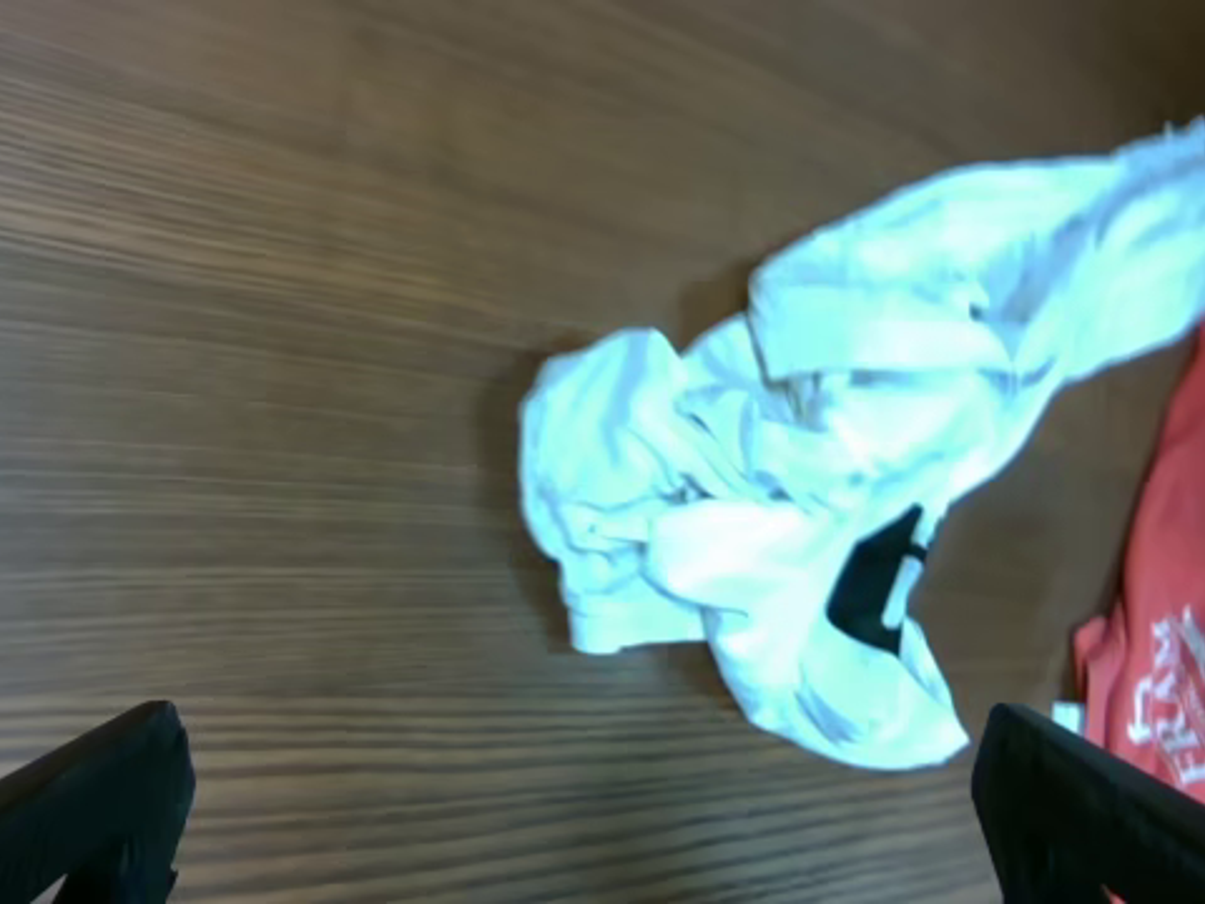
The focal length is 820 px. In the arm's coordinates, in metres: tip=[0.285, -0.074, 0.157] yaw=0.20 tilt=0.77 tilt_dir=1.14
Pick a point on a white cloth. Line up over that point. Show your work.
White cloth: at (719, 460)
Where the gripper would land: (294, 634)
Error right in the image ≈ 0.131 m
Error up in the image ≈ 0.058 m
Image right, in the arm's axes = (cos(yaw), sin(yaw)) = (cos(0.20), sin(0.20)) = (0.980, 0.199)
Image up, in the arm's axes = (-sin(yaw), cos(yaw)) = (-0.199, 0.980)
Move = error right × image right + error up × image up = 0.131 × (0.980, 0.199) + 0.058 × (-0.199, 0.980) = (0.117, 0.083) m
Target = tip + move = (0.285, -0.074) + (0.117, 0.083) = (0.402, 0.009) m
Length of the move = √(0.117² + 0.083²) = 0.143 m
Already lined up (within 0.02 m)? 0.143 ≥ 0.02, so no
